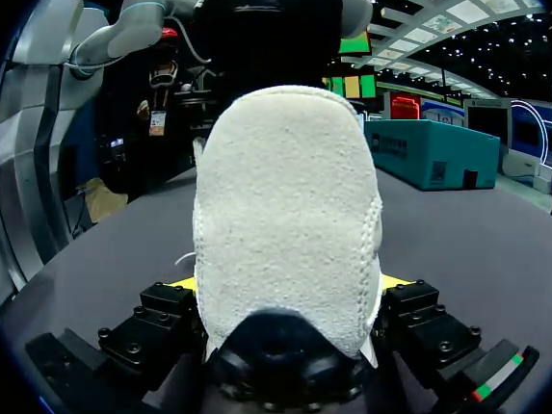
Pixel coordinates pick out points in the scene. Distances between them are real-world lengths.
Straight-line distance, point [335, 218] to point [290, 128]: 3.0 cm.
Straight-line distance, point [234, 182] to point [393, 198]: 32.0 cm.
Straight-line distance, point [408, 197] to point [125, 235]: 45.4 cm.
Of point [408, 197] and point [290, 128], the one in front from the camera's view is point [290, 128].
